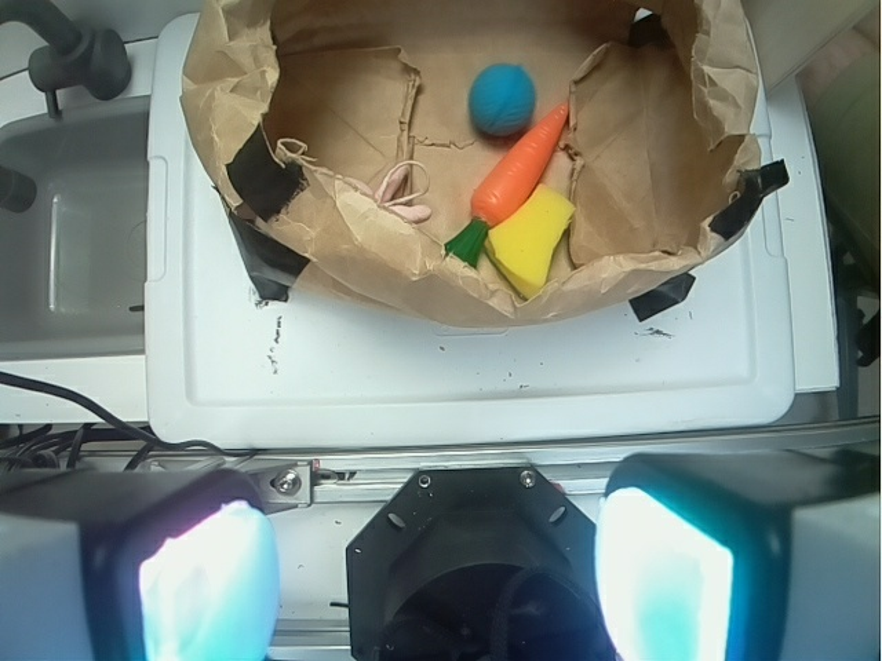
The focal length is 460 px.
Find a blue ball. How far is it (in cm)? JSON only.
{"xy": [503, 90], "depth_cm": 24.9}
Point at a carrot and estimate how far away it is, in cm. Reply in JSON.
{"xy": [516, 175], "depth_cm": 25.9}
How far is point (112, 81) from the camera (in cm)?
29.2
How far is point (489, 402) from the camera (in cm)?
27.3
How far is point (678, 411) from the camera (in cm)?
27.0
